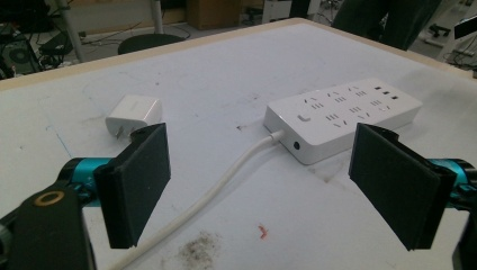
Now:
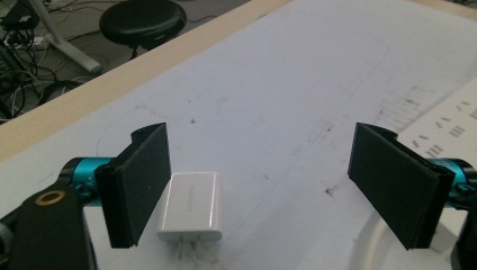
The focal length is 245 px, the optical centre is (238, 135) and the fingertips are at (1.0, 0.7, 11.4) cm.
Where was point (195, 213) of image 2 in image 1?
[134, 112]
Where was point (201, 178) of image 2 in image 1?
[146, 99]
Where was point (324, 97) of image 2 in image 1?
[260, 82]
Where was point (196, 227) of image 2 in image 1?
[133, 118]
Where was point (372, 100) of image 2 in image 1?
[297, 88]
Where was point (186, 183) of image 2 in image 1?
[133, 99]
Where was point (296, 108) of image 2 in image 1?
[236, 85]
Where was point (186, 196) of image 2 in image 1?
[130, 105]
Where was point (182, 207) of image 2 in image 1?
[126, 109]
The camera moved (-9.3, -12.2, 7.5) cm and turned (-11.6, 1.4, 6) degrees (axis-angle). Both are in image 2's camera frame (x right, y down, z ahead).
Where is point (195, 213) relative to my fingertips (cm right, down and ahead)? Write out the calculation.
Match in image 1: (134, 112)
Lens distortion: small
Without the rotation = (134, 112) rotated by (11.6, -1.4, -6) degrees = (118, 72)
Disparity in y = 72 - 213 = -141 px
Pixels from centre = 72 - 135 = -63 px
Depth = (focal length × move down - pixels from centre × move ahead) / disparity = (245 × (-12.2) - (-63) × 7.5) / (-141) = (-2989 - (-472.5)) / (-141) = -2516.5 / (-141) = 17.8 cm
Right of the camera = (x - centre x) × depth / focal length = (195 - 238) × 17.8 / 245 = -3.1 cm
Down from the camera = (y - centre y) × depth / focal length = (213 - 135) × 17.8 / 245 = 5.7 cm
From the fingertips = (right, down, depth) - fingertips = (-3.1, 5.7, 17.8) - (1.0, 0.7, 11.4) = (-4.1, 5.0, 6.4) cm
Between the fingers? no
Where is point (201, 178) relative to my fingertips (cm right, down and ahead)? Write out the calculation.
Match in image 1: (146, 99)
Lens distortion: small
Without the rotation = (146, 99) rotated by (11.6, -1.4, -6) degrees = (128, 56)
Disparity in y = 56 - 178 = -122 px
Pixels from centre = 56 - 135 = -79 px
Depth = (focal length × move down - pixels from centre × move ahead) / disparity = (245 × (-12.2) - (-79) × 7.5) / (-122) = (-2989 - (-592.5)) / (-122) = -2396.5 / (-122) = 19.6 cm
Right of the camera = (x - centre x) × depth / focal length = (201 - 238) × 19.6 / 245 = -3.0 cm
Down from the camera = (y - centre y) × depth / focal length = (178 - 135) × 19.6 / 245 = 3.4 cm
From the fingertips = (right, down, depth) - fingertips = (-3.0, 3.4, 19.6) - (1.0, 0.7, 11.4) = (-4.0, 2.7, 8.2) cm
Between the fingers? no
